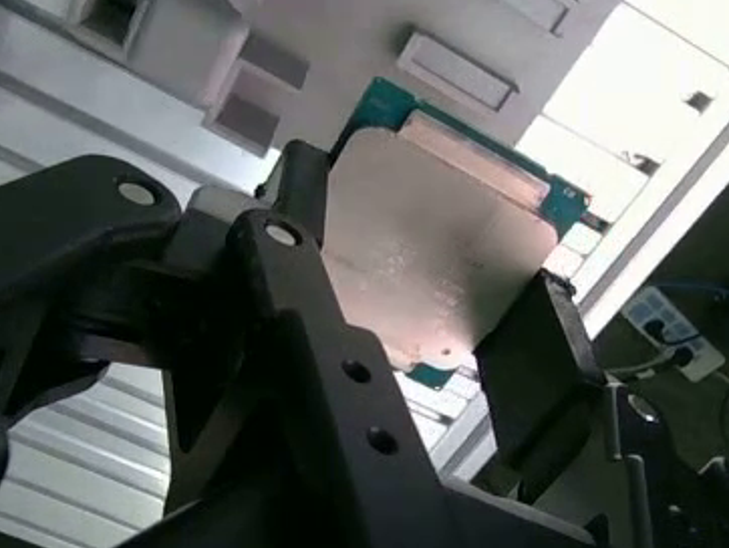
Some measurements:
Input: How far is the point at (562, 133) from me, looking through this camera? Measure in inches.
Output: 15.7 inches
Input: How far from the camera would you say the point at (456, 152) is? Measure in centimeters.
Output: 13.6 centimeters
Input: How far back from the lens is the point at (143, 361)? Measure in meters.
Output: 0.105 meters
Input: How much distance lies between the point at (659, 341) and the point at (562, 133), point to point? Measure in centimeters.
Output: 112.1 centimeters
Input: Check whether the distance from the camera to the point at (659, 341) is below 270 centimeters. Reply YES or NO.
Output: YES
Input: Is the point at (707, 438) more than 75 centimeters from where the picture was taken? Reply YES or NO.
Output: YES
